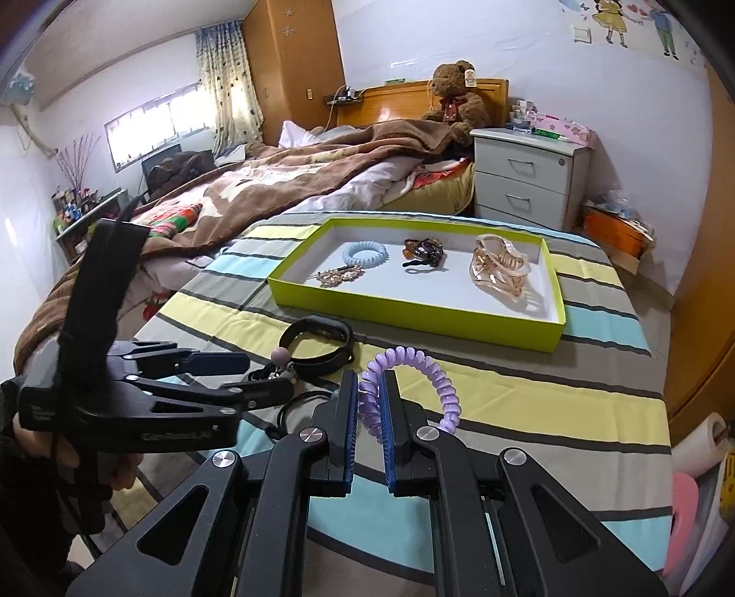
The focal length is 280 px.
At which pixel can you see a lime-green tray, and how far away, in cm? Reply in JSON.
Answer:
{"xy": [412, 317], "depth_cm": 22.6}

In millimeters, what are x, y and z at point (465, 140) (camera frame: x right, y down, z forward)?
(392, -657, 919)

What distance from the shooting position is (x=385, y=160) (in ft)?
2.767

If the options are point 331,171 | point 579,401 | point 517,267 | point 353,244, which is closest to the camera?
point 579,401

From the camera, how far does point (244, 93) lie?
6.156 ft

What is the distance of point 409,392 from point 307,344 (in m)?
0.099

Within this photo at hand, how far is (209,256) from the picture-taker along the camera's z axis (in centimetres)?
57.0

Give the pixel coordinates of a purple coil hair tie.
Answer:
(412, 363)

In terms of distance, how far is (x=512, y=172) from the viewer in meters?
0.813

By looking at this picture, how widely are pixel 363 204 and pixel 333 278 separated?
49.5cm

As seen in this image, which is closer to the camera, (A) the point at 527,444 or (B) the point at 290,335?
(A) the point at 527,444

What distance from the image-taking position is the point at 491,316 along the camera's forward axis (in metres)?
0.194

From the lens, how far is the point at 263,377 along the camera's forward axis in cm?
20.0

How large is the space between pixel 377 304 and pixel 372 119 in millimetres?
1970

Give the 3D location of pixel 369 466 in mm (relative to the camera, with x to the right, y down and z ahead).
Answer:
(2, 97, 155)

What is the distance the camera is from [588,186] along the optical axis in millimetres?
863

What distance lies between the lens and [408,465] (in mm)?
68

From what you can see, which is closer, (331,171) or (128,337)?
(128,337)

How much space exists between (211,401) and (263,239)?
35.6 cm
